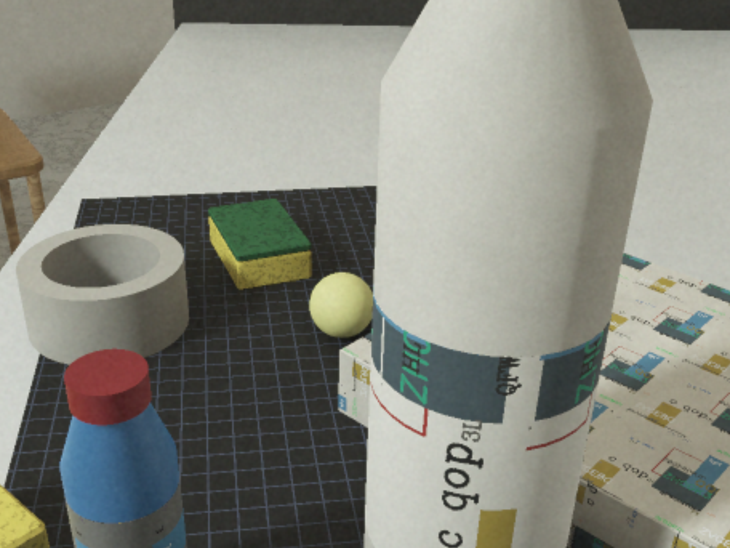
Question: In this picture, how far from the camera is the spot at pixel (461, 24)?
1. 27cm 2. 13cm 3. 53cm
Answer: 1. 27cm

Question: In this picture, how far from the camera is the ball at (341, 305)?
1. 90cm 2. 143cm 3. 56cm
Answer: 3. 56cm

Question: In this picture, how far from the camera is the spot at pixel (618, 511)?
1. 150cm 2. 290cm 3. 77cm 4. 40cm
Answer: 4. 40cm

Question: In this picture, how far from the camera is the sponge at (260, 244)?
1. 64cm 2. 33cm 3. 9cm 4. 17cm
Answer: 1. 64cm

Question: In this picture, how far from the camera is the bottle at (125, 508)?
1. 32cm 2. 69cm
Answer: 1. 32cm

